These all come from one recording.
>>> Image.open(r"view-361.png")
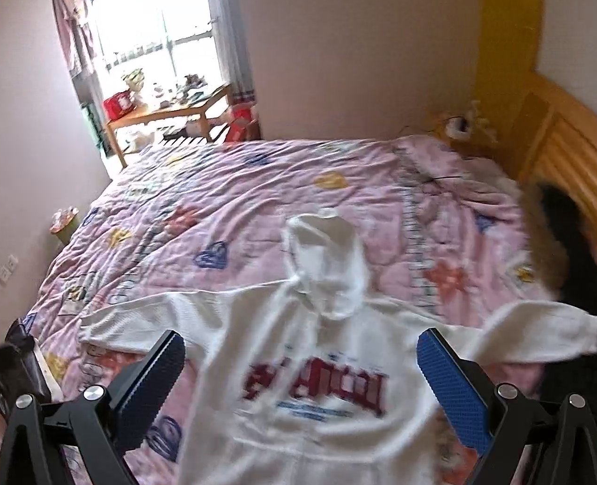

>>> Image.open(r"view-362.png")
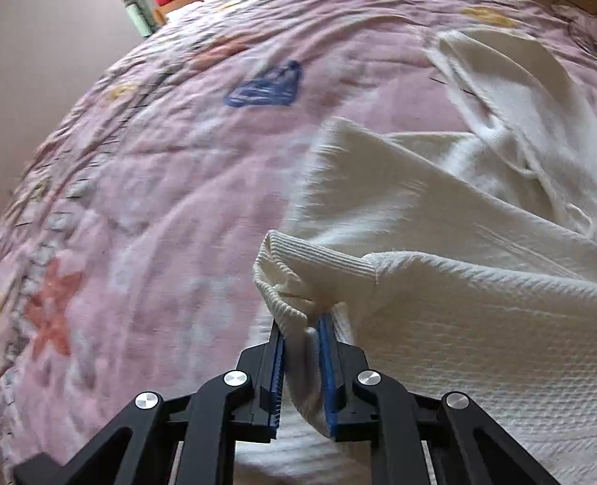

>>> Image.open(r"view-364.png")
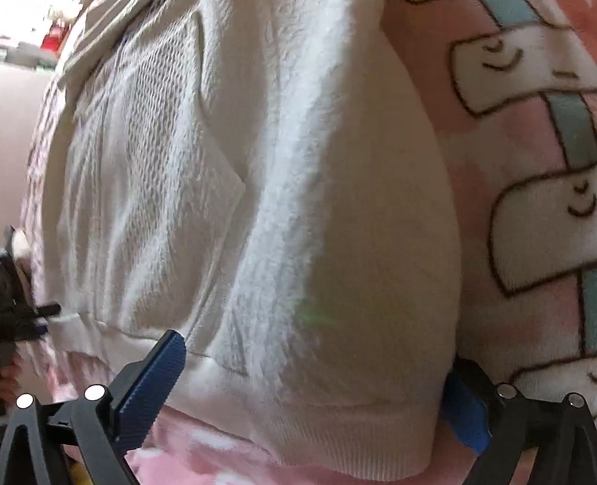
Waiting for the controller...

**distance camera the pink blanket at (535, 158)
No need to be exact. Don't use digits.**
Seven centimetres.

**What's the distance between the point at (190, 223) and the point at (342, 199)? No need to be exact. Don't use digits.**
Ten centimetres.

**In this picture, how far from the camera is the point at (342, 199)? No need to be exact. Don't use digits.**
Seven centimetres.

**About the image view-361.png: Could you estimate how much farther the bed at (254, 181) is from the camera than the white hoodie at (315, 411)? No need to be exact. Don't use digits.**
Fifty-nine centimetres.

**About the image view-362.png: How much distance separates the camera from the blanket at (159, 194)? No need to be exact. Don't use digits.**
Twenty-nine centimetres.

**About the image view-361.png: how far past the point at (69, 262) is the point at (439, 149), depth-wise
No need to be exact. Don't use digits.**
Nineteen centimetres.

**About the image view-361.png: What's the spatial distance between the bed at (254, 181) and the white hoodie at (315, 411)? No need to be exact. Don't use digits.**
Eighty-seven centimetres.

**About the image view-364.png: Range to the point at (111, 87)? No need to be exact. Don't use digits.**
Twenty-three centimetres.

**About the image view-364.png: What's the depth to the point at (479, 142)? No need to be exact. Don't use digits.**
Nine centimetres.

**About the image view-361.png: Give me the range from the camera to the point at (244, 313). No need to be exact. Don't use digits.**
Seventy-one centimetres.

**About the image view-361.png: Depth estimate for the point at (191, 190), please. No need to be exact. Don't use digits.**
One hundred thirteen centimetres.

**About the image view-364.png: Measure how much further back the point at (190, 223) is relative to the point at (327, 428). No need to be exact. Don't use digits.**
Six centimetres.

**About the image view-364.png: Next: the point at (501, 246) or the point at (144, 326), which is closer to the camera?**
The point at (501, 246).

